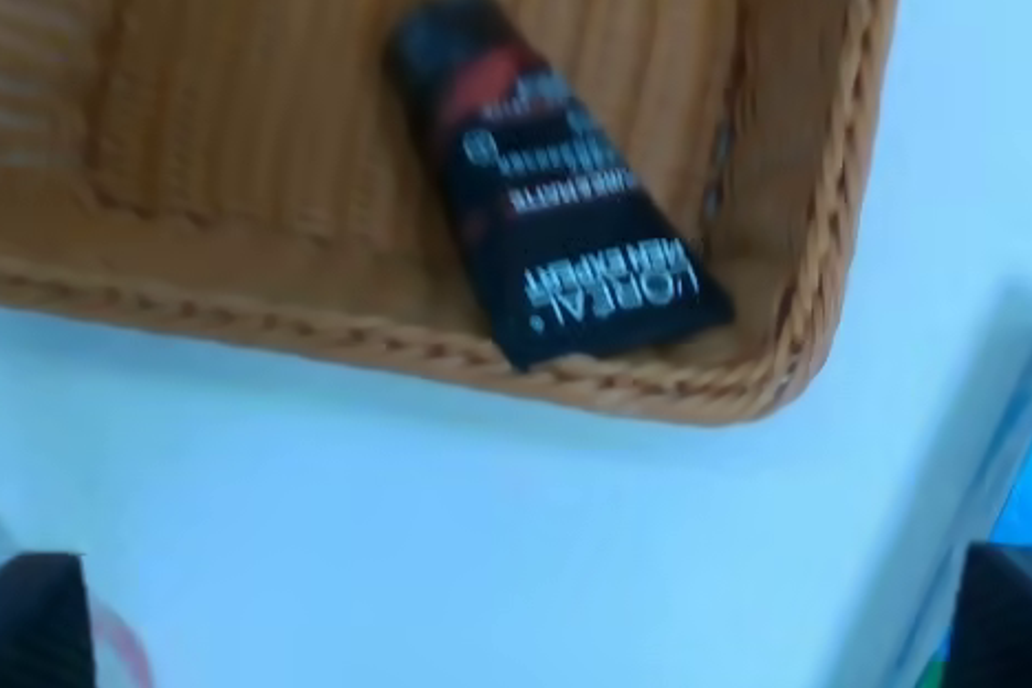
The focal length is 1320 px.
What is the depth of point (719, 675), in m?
0.434
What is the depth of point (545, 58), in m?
0.442
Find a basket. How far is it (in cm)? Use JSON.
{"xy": [135, 122], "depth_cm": 46.0}
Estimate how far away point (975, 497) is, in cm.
41.6
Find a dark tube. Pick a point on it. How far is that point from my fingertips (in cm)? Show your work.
Where the fingertips would meet: at (538, 658), depth ≈ 12.0 cm
Dark tube: at (576, 265), depth ≈ 36.7 cm
Ahead = object depth - fingertip depth = 36.7 - 12.0 = 24.7 cm
Right of the fingertips ≈ 2.0 cm
Down from the fingertips ≈ -4.5 cm
Distance = √(ahead² + right² + down²) = √(24.7² + 2.0² + (-4.5)²) = 25.2 cm
